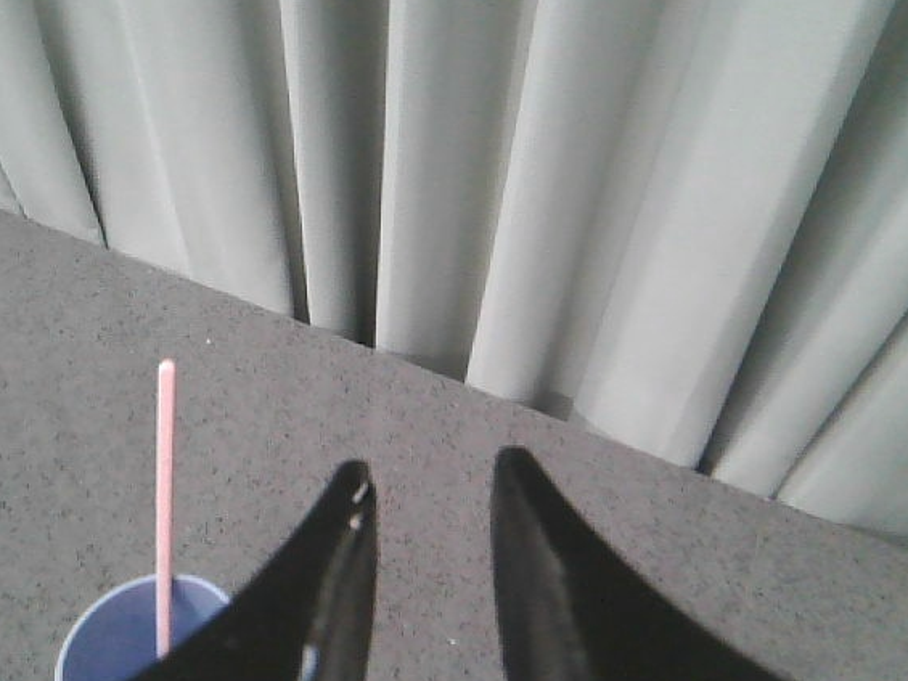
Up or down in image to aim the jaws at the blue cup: down
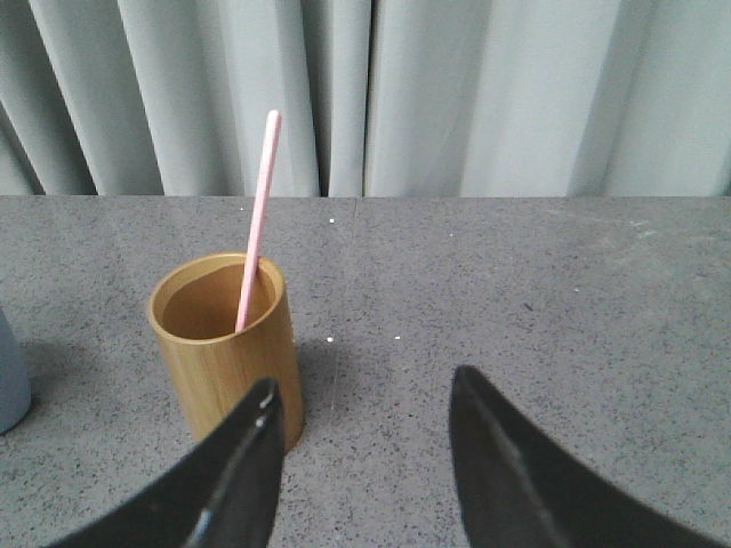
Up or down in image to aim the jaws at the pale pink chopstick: up
